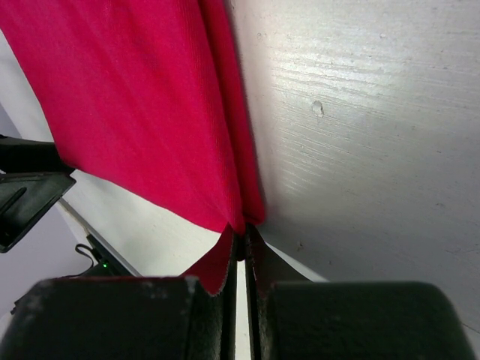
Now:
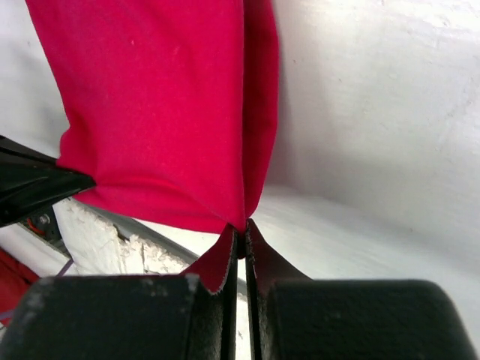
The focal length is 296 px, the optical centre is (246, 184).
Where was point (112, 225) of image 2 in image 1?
hidden
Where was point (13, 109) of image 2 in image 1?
[102, 224]
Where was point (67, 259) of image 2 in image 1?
hidden
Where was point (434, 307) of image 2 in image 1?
on the gripper
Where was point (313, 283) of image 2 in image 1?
on the gripper
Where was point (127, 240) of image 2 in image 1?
hidden
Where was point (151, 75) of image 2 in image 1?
hidden
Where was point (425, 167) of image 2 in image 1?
out of view
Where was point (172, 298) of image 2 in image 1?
on the gripper
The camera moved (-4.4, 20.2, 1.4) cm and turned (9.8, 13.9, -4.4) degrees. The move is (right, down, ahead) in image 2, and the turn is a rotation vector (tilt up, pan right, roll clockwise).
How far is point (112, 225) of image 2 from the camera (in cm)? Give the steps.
Match in image 1: hidden, so can't triangulate
Estimated depth ≈ 31.1 cm
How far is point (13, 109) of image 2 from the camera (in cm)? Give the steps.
Match in image 1: (102, 224)
Lens distortion: small
Corrected for the turn = (102, 224) rotated by (-9.8, -13.9, 4.4) degrees = (-15, 273)
Parallax in y = 273 - 109 = 164 px
Pixels from centre = 273 - 184 = 89 px
Depth = (focal length × move down - pixels from centre × move ahead) / parallax = (296 × 20.2 - 89 × 1.4) / 164 = (5979.2 - 124.6) / 164 = 5854.6 / 164 = 35.7 cm
